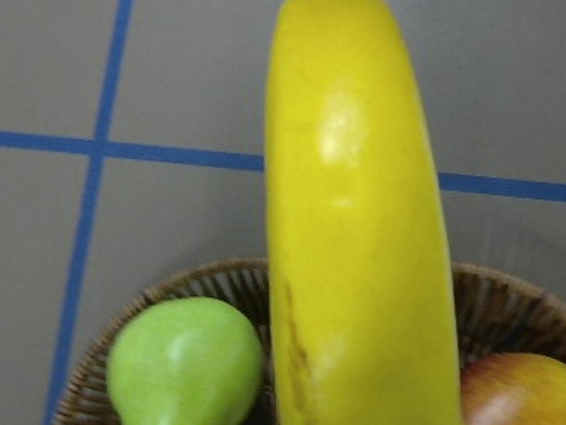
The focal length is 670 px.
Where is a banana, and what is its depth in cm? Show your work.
Location: (357, 273)
Edge pixels: (268, 248), (445, 230)
Apparent span = sqrt((445 - 268)**2 + (248 - 230)**2) = 178 px
Real span ~ 3.7 cm
Distance = focal length * real span / apparent span = 670 * 3.7 / 178 = 13.9 cm
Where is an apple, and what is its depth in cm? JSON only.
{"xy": [530, 406], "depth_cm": 29.0}
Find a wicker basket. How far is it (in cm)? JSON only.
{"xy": [519, 301], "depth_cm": 33.1}
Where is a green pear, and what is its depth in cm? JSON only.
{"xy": [185, 372], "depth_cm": 30.8}
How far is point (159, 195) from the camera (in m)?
0.416
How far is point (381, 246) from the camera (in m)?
0.128
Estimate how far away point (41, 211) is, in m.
0.425
